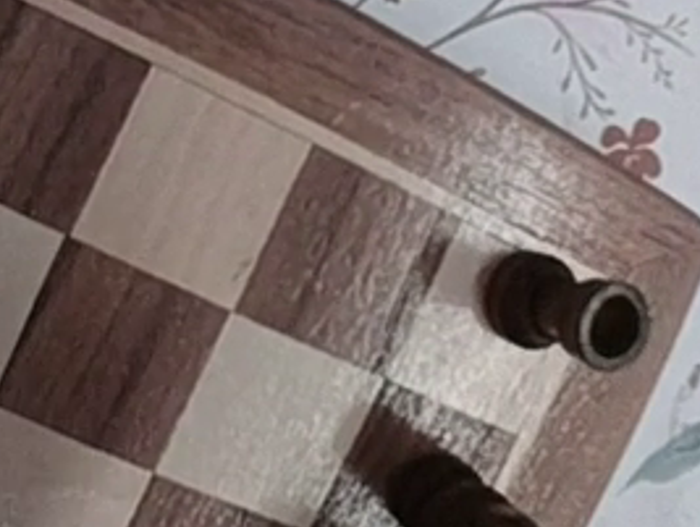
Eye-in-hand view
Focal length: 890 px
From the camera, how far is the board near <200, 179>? 141 mm
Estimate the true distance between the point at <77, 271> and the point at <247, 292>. 28 mm
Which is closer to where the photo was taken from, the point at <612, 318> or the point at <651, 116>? The point at <612, 318>
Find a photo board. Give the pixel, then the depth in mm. Not in frame
